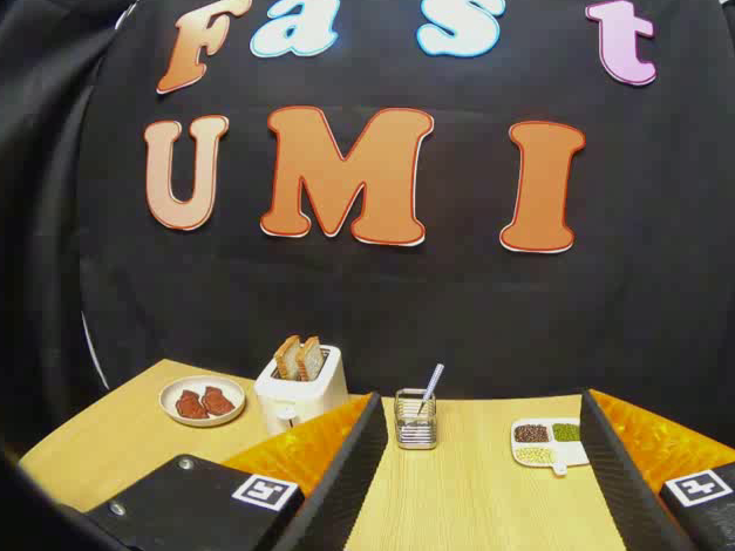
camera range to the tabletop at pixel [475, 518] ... 16.1 inches.
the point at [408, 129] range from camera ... 27.7 inches.
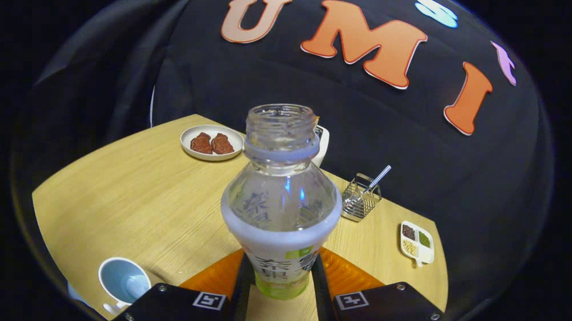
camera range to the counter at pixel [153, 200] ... 12.3 inches.
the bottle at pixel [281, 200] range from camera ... 3.0 inches.
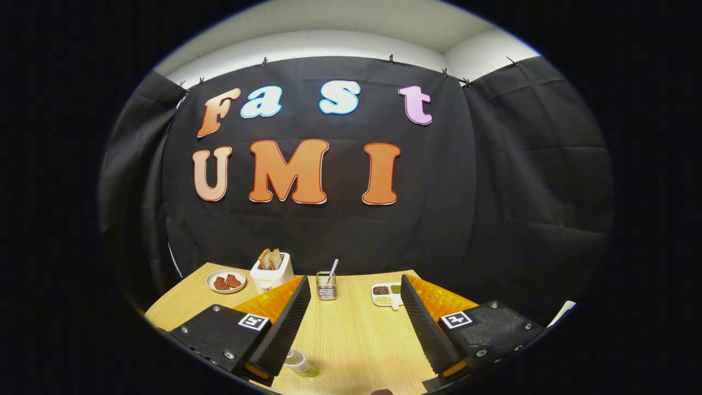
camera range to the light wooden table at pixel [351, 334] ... 14.7 inches.
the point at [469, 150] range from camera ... 31.1 inches.
